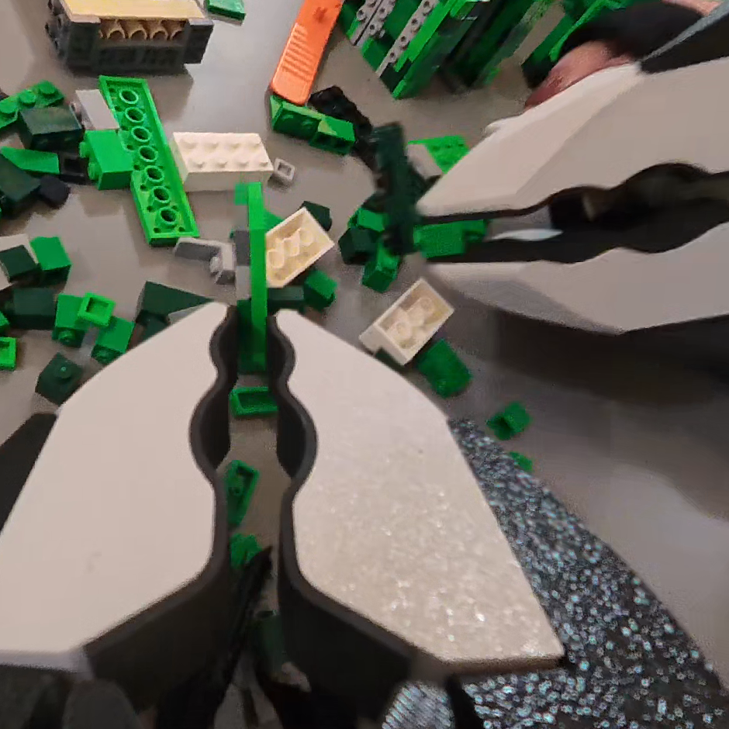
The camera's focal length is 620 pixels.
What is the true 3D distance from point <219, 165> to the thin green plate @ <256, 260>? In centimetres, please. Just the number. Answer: 8.2
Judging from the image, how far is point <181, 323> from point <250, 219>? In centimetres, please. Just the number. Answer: 2.9
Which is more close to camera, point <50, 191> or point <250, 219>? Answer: point <250, 219>
